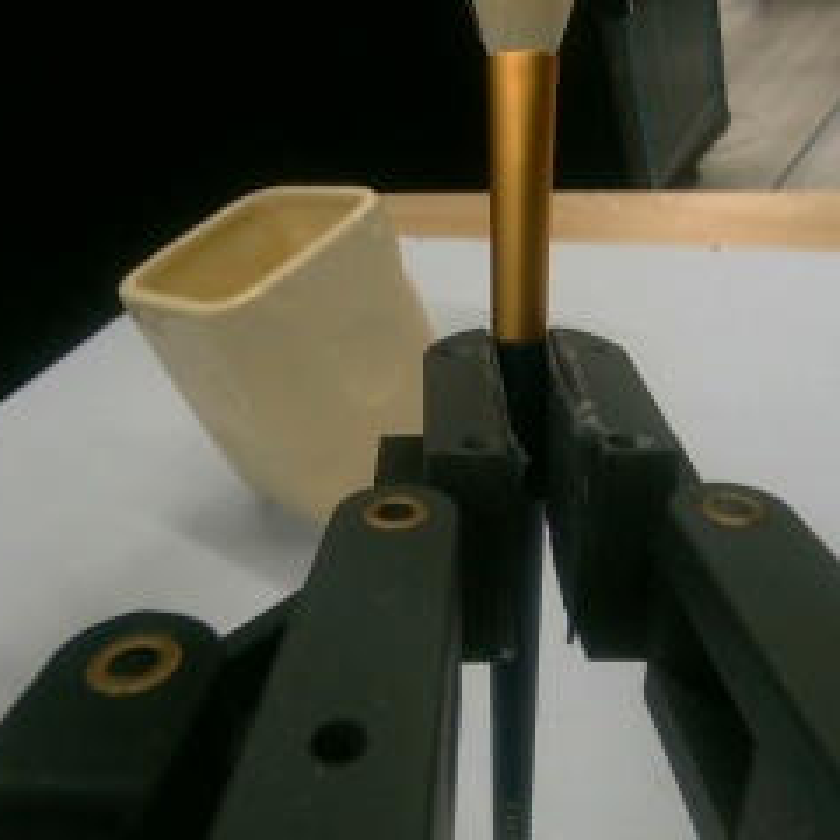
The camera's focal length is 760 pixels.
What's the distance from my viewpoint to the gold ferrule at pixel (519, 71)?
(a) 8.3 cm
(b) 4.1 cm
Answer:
(a) 8.3 cm
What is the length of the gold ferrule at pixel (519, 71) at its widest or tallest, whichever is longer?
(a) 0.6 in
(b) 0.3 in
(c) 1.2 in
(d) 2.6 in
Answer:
(c) 1.2 in
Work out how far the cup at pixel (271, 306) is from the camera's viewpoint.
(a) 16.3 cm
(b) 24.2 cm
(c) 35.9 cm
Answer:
(b) 24.2 cm
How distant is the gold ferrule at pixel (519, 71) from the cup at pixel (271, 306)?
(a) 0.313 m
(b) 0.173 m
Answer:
(b) 0.173 m
